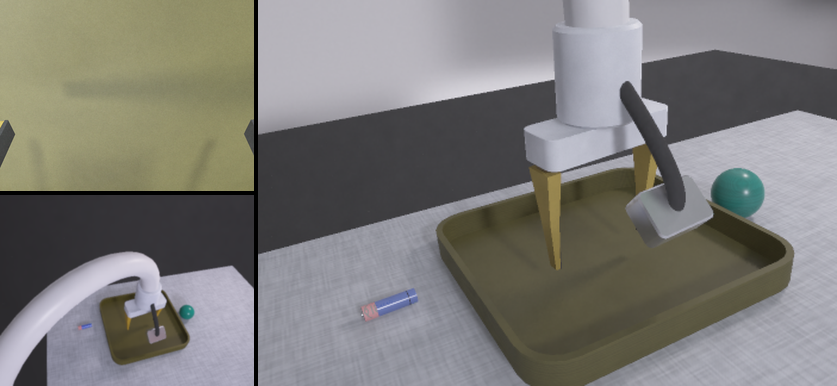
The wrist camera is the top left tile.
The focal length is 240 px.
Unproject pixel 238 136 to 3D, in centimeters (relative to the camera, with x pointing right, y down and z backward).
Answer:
(6.8, 2.4, -14.5)

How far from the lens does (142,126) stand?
139 millimetres

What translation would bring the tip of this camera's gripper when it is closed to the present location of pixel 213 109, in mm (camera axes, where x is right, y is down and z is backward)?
(46, -6, -26)

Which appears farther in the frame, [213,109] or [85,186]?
[85,186]

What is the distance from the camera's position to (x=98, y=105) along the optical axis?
0.13 m

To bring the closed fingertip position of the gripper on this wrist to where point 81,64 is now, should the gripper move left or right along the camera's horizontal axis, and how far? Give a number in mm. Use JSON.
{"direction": "left", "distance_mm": 22}

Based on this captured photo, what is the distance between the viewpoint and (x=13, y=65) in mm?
110

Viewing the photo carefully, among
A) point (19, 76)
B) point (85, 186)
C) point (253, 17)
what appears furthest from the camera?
point (85, 186)

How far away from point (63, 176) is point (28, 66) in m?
0.10

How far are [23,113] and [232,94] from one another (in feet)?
0.37

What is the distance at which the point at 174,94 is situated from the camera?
0.401ft

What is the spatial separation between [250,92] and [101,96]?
0.08 m

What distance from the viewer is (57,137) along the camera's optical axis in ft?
0.48

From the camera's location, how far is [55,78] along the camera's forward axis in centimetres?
11.5

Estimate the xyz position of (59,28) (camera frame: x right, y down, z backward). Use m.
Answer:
(-0.028, -0.028, -0.097)

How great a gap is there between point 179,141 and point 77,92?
71 mm

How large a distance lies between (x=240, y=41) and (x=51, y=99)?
0.309 feet

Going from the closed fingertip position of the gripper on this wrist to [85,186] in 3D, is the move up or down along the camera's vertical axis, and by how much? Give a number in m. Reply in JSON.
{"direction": "down", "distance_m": 0.059}

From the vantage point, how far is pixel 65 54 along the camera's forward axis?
10.6 centimetres

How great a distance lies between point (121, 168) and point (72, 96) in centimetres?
7.5

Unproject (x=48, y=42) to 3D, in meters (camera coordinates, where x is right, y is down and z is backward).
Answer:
(-0.034, -0.023, -0.102)

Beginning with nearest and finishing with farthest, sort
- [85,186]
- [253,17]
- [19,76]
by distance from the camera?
1. [253,17]
2. [19,76]
3. [85,186]

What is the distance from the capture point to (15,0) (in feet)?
0.29

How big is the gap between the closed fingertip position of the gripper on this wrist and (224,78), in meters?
0.05

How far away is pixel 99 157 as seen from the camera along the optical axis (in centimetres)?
16.1

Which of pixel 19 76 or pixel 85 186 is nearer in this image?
pixel 19 76
